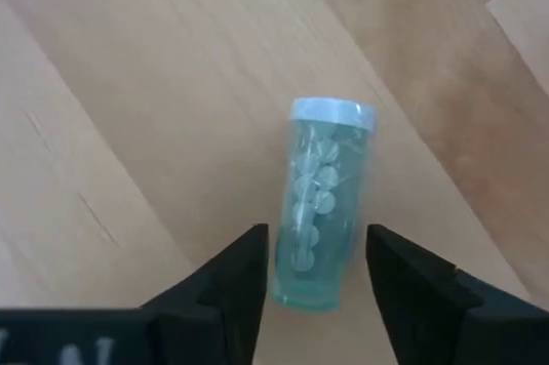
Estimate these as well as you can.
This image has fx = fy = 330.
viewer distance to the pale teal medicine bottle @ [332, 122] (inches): 3.7
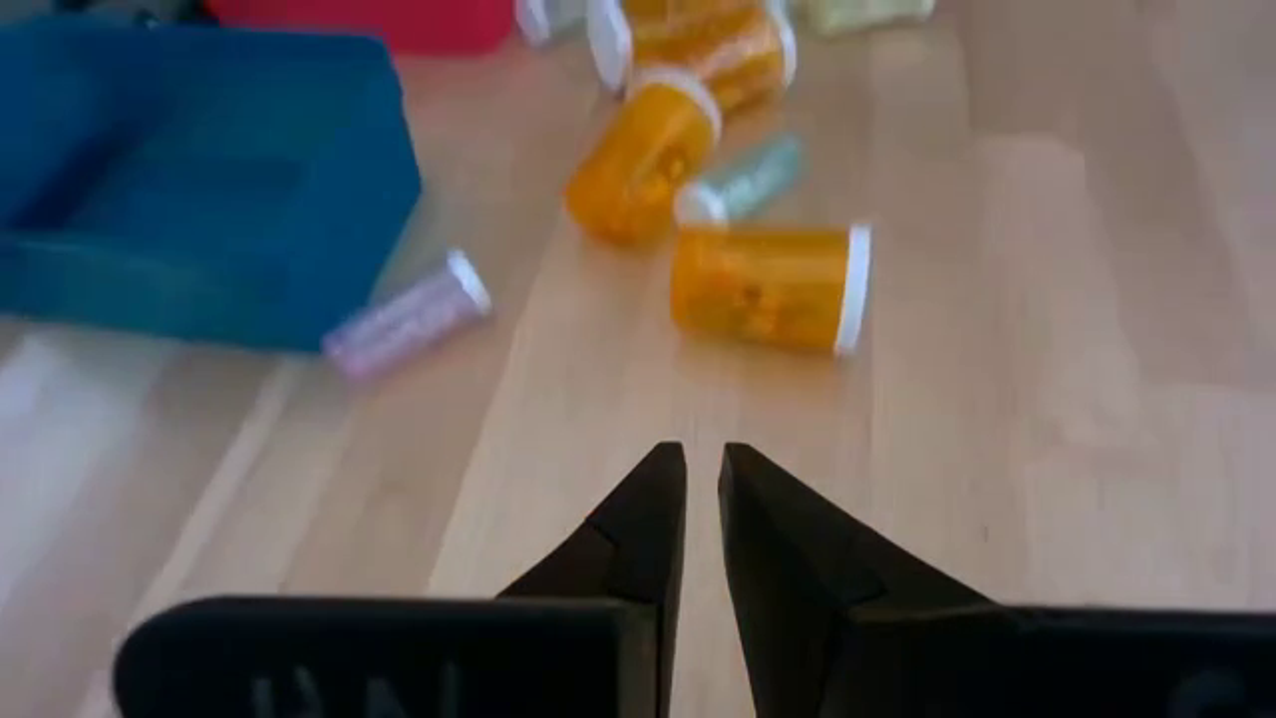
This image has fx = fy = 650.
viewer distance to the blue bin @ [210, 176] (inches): 12.7
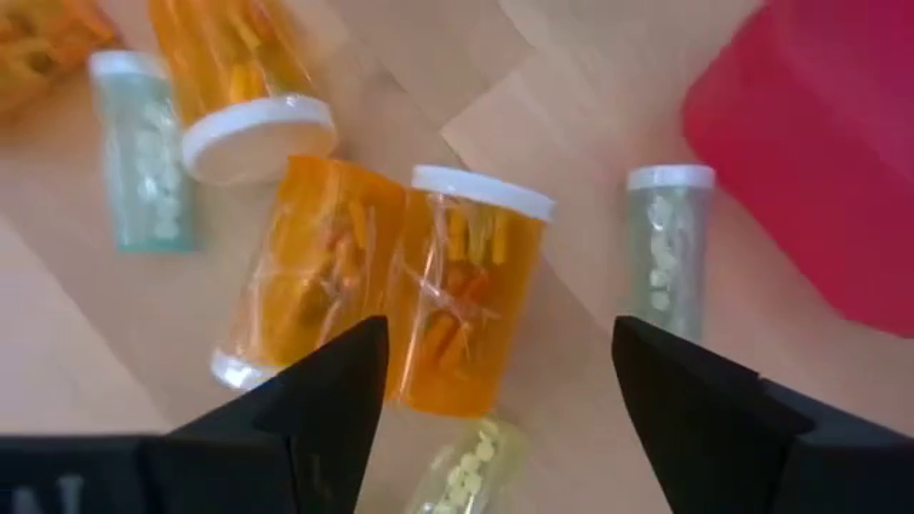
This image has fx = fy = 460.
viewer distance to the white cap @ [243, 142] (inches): 5.4
